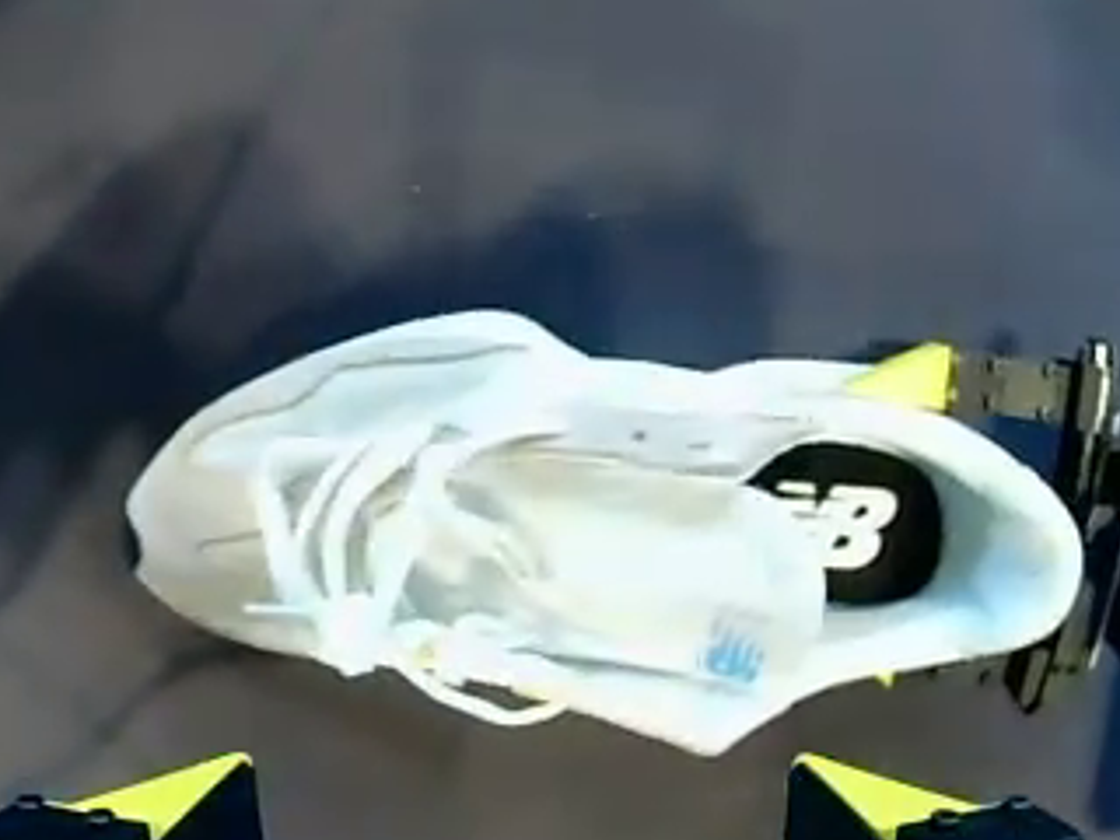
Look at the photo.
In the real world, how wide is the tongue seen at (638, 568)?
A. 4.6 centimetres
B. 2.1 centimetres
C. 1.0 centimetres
A
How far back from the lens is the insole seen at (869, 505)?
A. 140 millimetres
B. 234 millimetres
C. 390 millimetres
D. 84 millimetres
B
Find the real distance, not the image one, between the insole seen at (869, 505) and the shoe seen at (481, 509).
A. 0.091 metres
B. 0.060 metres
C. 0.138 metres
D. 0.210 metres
C
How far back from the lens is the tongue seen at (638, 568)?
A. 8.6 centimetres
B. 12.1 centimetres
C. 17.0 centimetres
C
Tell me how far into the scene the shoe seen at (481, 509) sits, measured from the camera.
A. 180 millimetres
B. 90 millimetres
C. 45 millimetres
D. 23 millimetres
A
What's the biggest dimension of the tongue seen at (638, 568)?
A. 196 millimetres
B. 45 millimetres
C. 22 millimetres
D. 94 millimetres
D
